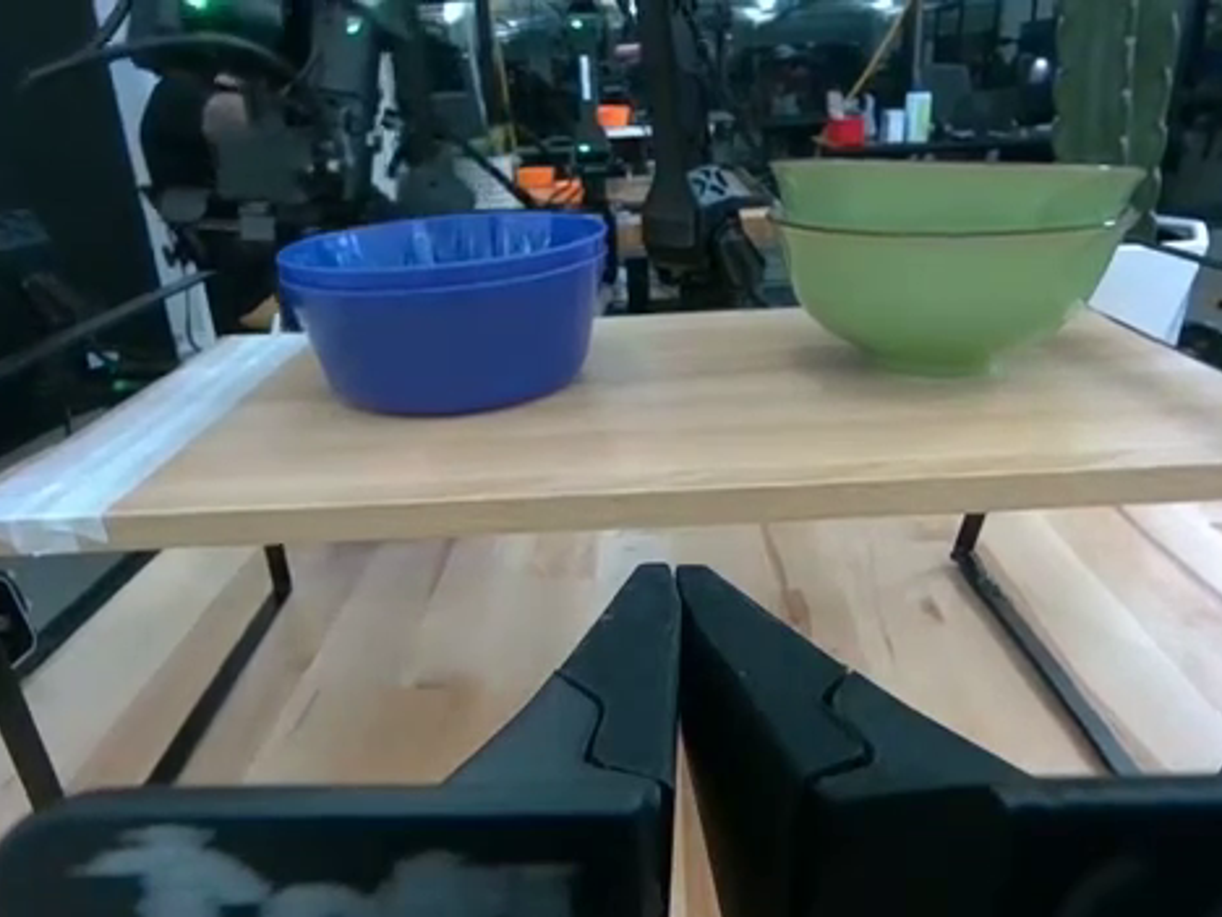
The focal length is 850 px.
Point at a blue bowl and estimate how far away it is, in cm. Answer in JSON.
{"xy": [432, 351], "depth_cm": 27.3}
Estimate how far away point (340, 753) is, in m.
0.350
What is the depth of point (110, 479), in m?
0.251
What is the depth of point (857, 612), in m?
0.416
